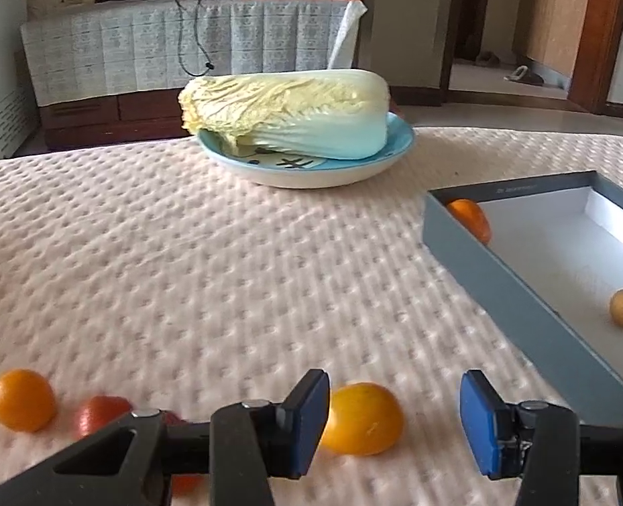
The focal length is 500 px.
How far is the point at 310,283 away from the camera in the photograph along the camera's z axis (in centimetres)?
31.4

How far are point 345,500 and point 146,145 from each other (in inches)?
16.81

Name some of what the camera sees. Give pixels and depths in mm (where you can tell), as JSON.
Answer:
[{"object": "reddish fruit", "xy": [98, 413]}, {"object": "quilted tabletop", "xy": [163, 273], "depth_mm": 320}, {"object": "grey box", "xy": [505, 279], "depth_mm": 257}, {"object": "cabbage", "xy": [283, 111], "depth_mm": 421}, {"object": "yellow-orange fruit", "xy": [365, 418], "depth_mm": 196}]

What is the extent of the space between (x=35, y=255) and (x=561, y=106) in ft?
9.009

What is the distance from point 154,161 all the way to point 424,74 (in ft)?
6.303

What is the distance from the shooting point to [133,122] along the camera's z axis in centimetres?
168.9

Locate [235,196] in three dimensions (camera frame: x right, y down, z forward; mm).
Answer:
(-64, -46, 410)

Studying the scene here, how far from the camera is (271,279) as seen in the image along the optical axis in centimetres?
31.7

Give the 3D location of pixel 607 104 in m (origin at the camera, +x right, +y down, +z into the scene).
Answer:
(1.595, -0.843, 2.318)

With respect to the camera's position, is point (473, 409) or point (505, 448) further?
point (473, 409)

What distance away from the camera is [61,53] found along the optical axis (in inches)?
59.06

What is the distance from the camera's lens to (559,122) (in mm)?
2207

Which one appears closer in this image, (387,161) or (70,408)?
(70,408)

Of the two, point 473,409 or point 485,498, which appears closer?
point 473,409

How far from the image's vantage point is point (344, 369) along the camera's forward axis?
9.90 inches

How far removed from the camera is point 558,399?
0.226 meters

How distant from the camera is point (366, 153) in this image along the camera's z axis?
0.438m

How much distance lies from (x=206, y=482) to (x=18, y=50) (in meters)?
1.970
